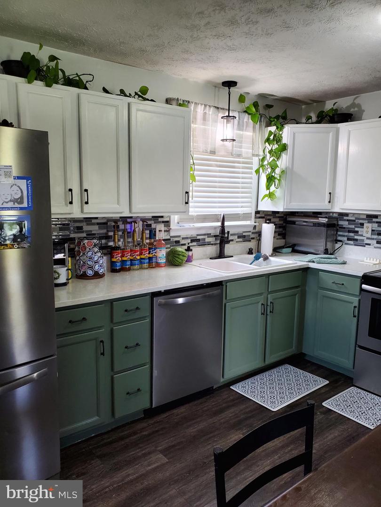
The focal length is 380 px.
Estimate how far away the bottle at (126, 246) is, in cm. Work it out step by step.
Endpoints: (125, 222), (126, 271)
Actual size ≈ 37.2 cm
Apparent size = sqrt((126 - 125)^2 + (271 - 222)^2) = 49 px
Distance from the camera = focal length * actual size / apparent size = 380 * 37.2 / 49 = 288.5 cm
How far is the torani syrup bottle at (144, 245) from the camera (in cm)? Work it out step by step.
Endpoints: (144, 222), (144, 268)
Actual size ≈ 36.0 cm
Apparent size = 268 - 222 = 46 px
Distance from the camera = focal length * actual size / apparent size = 380 * 36.0 / 46 = 297.4 cm
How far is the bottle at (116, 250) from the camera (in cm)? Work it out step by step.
Endpoints: (116, 222), (115, 272)
Actual size ≈ 37.3 cm
Apparent size = sqrt((116 - 115)^2 + (272 - 222)^2) = 50 px
Distance from the camera = focal length * actual size / apparent size = 380 * 37.3 / 50 = 283.5 cm
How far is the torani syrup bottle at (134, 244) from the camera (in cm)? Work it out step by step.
Endpoints: (134, 221), (135, 270)
Actual size ≈ 36.8 cm
Apparent size = sqrt((135 - 134)^2 + (270 - 221)^2) = 49 px
Distance from the camera = focal length * actual size / apparent size = 380 * 36.8 / 49 = 285.4 cm
